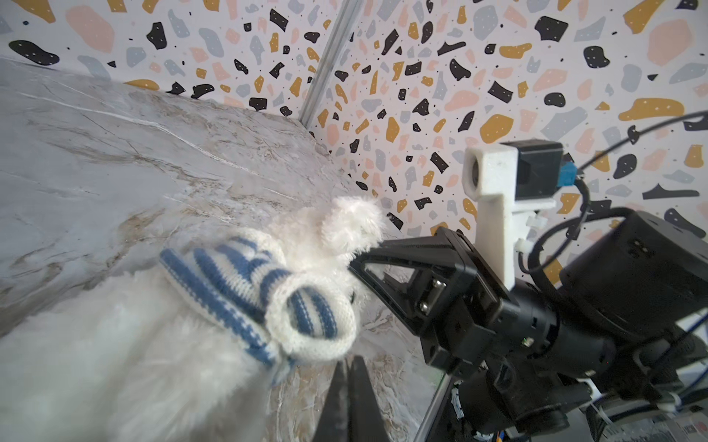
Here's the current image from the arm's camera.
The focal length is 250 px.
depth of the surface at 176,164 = 39 cm.
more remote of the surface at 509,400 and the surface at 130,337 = The surface at 509,400.
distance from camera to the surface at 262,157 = 53 cm.
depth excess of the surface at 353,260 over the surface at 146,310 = 7 cm.
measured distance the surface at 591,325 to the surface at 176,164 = 52 cm.
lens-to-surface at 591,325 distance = 18 cm.
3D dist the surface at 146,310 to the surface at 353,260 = 12 cm.
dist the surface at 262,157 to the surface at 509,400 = 55 cm.
